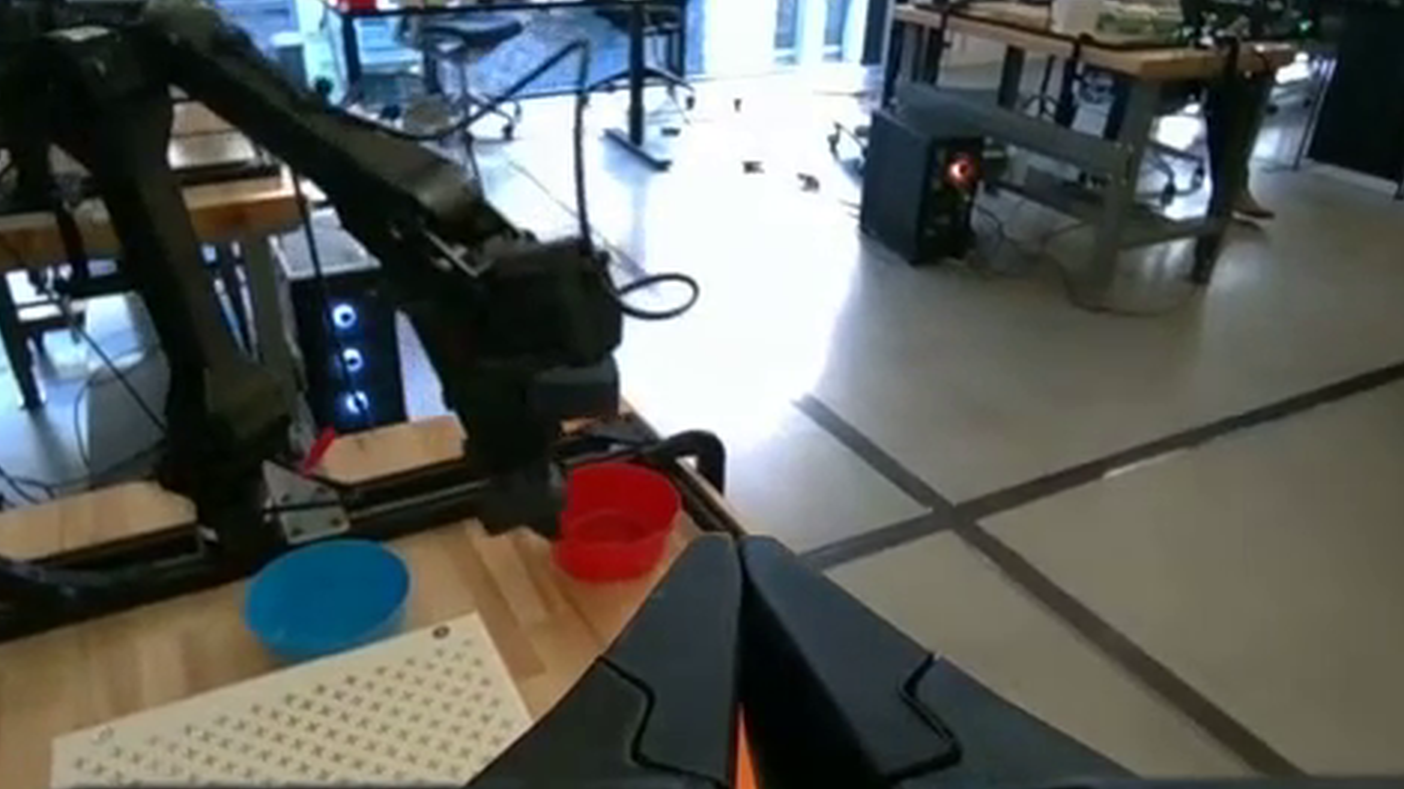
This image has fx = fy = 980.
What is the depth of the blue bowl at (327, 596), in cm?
69.8
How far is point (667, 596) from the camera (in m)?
0.088
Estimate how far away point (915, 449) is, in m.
2.581
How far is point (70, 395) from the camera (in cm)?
270.2
